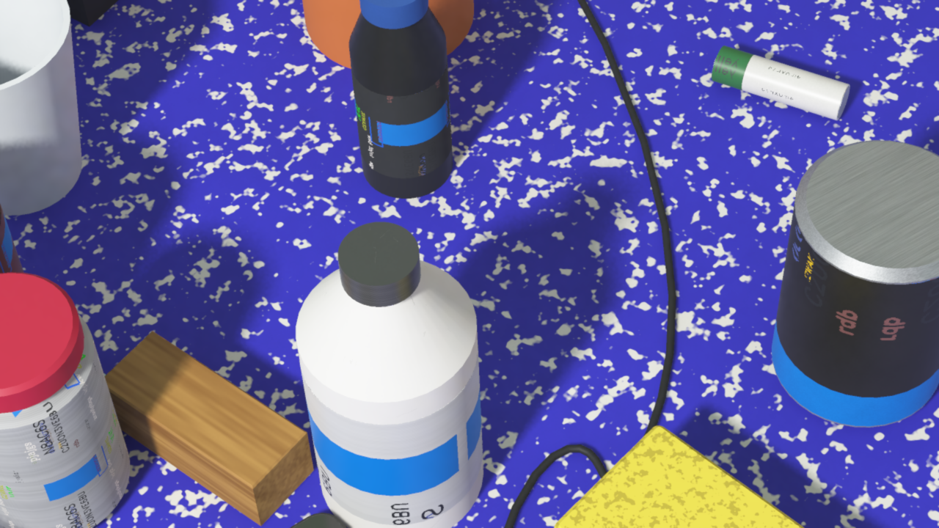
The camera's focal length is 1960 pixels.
The camera sees the bottle near (401,97) at a depth of eighty-eight centimetres.
Checking the spot at pixel (28,147) against the spot at pixel (862,301), the farther from the camera turns out to be the spot at pixel (28,147).
The block near (209,427) lies at roughly eighty-two centimetres from the camera.
The camera is separated from the spot at pixel (347,450) by seventy-seven centimetres.
The real-world distance between the block near (209,427) and the bottle near (401,97) is approximately seventeen centimetres.
